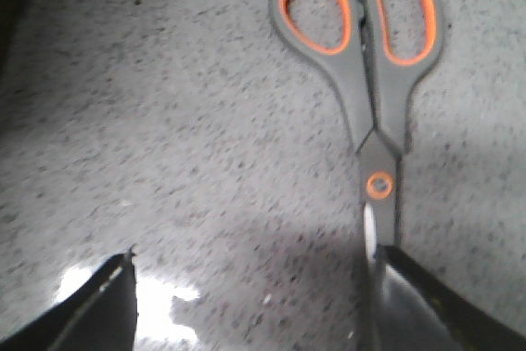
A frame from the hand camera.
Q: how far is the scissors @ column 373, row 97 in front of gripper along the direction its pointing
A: About 106 millimetres.
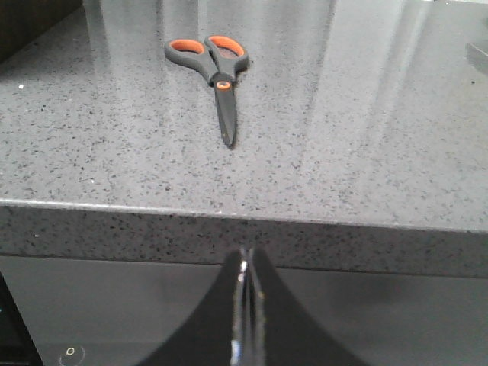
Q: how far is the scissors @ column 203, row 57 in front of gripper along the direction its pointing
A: About 264 millimetres.
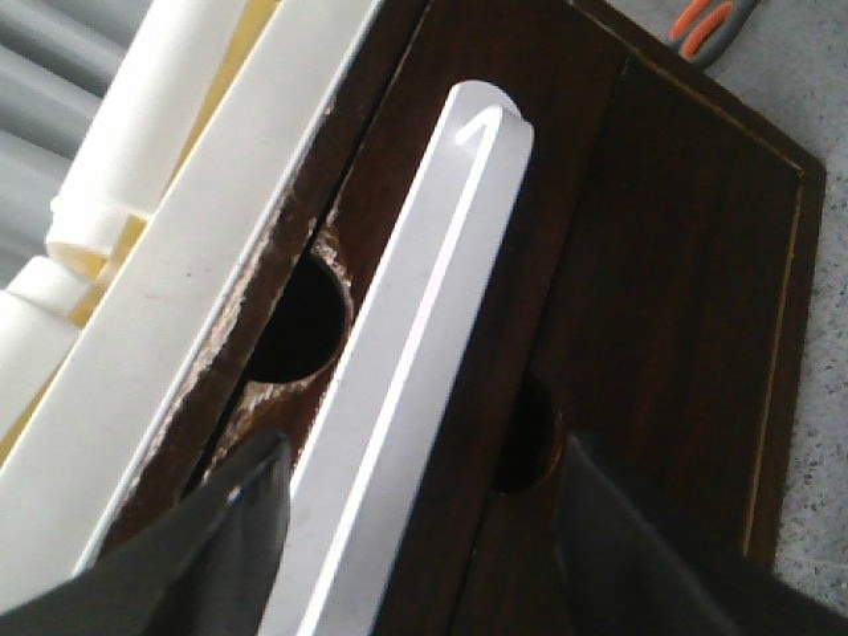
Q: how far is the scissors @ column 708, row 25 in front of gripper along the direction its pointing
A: About 375 millimetres.
